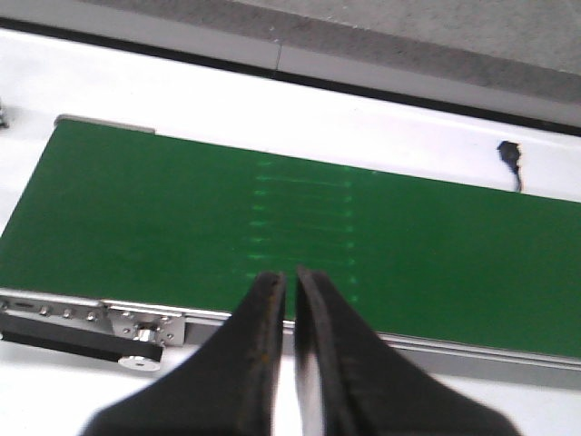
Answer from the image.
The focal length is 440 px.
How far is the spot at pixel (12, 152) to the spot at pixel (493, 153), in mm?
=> Looks like 513 mm.
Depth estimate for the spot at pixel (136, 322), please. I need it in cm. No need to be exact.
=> It's 30 cm away.
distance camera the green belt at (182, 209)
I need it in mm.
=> I'd say 334 mm.
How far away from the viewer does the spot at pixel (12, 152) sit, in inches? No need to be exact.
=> I'd estimate 16 in.
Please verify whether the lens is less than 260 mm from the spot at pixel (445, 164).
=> nope
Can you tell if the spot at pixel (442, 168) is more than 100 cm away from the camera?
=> nope
